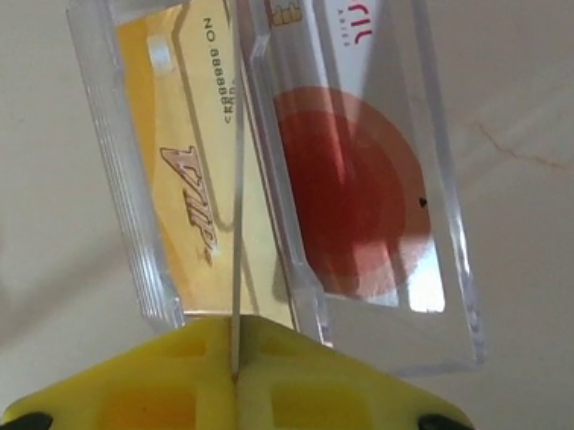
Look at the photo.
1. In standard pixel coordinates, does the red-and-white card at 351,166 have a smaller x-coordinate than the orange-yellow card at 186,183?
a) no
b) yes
a)
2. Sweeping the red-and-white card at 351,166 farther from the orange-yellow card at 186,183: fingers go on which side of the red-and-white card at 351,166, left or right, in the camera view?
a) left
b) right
a)
